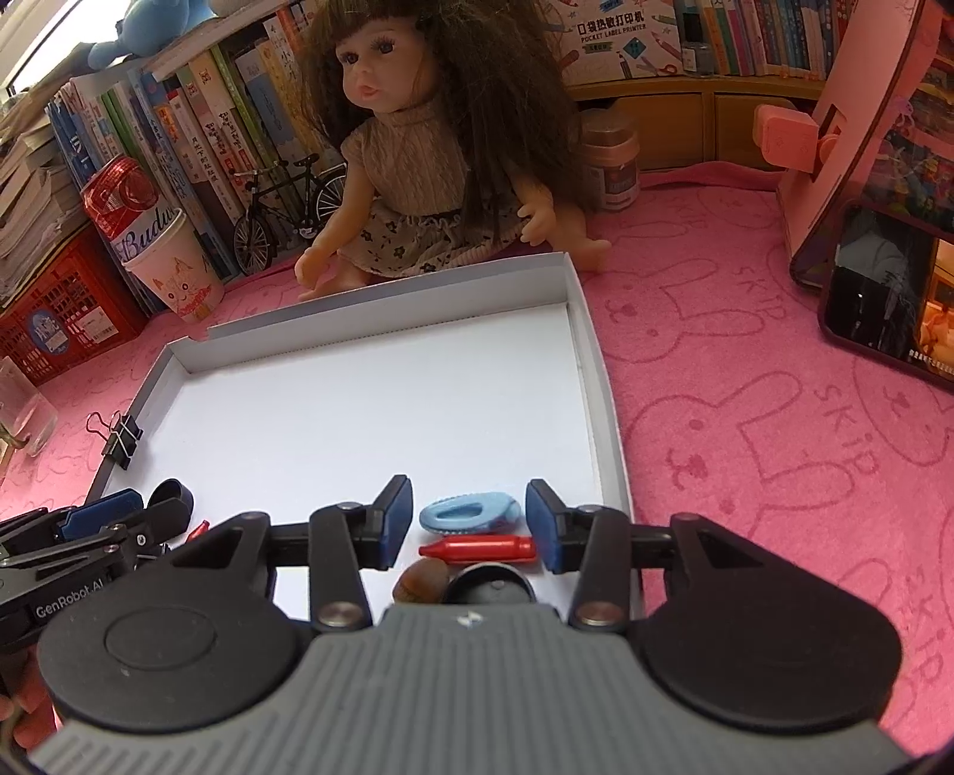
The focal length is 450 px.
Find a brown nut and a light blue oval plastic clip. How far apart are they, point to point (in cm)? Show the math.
Brown nut: at (421, 583), depth ≈ 14.9 cm
Light blue oval plastic clip: at (468, 513), depth ≈ 17.0 cm
Difference across the image ≈ 2.7 cm
Depth difference = 17.0 - 14.9 = 2.1 cm
Straight-line distance = √(difference across the image² + depth difference²) = √(2.7² + 2.1²) = 3.4 cm
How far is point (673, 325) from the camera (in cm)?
22.6
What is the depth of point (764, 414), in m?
0.175
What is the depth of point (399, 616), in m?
0.056
